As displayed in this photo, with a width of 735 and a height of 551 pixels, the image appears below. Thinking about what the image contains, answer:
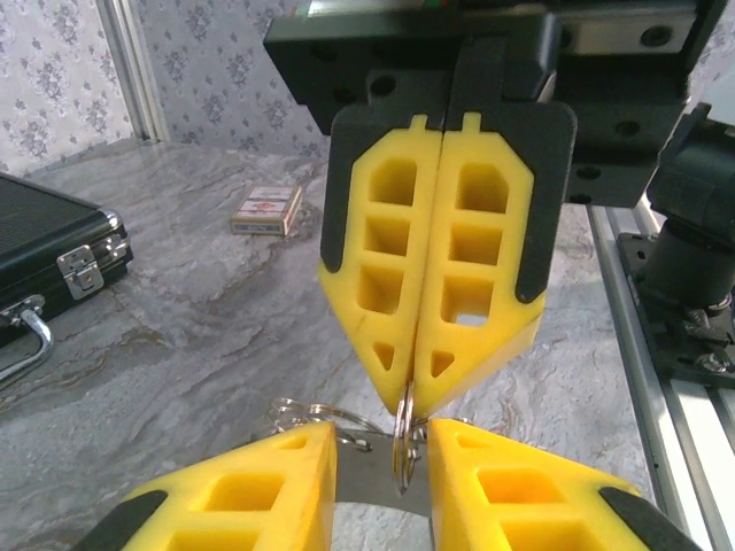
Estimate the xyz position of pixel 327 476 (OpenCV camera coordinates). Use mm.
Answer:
(-8, 38, 84)

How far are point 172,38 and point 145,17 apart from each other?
50 millimetres

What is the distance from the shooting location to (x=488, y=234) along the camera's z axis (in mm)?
94

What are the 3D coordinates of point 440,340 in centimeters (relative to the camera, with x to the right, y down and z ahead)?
(1.4, 1.4, 9.6)

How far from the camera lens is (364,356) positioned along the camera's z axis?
0.333 ft

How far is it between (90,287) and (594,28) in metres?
0.395

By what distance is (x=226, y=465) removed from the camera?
0.237 ft

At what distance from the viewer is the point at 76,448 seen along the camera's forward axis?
265mm

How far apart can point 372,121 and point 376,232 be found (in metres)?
0.025

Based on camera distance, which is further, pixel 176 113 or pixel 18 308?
pixel 176 113

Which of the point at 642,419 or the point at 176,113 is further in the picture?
the point at 176,113

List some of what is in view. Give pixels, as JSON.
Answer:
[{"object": "keyring", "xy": [404, 448]}]

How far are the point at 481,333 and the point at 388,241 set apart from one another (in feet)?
0.098

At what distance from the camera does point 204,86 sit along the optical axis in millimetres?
742

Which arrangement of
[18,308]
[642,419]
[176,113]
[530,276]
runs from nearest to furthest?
[530,276], [642,419], [18,308], [176,113]

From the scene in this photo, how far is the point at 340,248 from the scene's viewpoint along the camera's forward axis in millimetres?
102

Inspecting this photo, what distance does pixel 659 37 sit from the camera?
9.8 centimetres

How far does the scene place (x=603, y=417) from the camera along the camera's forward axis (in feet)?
0.942
